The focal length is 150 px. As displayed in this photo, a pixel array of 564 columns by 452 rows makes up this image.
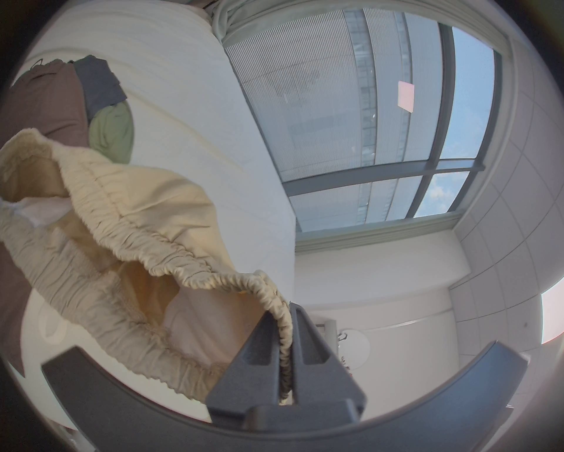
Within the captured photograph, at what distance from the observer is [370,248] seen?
6.666ft

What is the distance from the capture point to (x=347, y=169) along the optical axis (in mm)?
1382

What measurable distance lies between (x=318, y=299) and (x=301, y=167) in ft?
5.533

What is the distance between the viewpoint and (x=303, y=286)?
2071 millimetres

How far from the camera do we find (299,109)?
966mm

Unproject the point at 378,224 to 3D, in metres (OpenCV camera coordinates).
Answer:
(1.235, -0.028, 1.744)

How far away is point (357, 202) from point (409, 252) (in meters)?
1.211

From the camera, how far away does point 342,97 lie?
2.805 feet

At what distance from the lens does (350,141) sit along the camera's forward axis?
114.9 centimetres

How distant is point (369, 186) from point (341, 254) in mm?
1089

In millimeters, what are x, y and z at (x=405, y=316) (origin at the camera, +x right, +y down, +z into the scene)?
(1975, 1432, 1788)

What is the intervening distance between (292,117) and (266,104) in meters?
0.217

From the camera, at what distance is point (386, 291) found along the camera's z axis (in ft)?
5.552

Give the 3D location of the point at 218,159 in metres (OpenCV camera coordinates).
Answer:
(-0.227, -0.238, 0.495)

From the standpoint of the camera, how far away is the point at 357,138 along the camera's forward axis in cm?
111.1

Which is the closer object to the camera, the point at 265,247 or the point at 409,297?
the point at 265,247

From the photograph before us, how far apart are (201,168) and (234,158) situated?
0.755ft

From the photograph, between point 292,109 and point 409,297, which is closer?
point 292,109

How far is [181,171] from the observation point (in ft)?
1.117

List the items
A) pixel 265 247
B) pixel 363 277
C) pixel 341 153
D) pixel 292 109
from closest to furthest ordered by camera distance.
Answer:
pixel 265 247 < pixel 292 109 < pixel 341 153 < pixel 363 277

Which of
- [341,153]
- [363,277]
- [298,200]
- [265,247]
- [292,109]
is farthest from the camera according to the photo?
[363,277]

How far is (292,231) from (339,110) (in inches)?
44.79

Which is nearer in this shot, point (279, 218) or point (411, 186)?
point (279, 218)
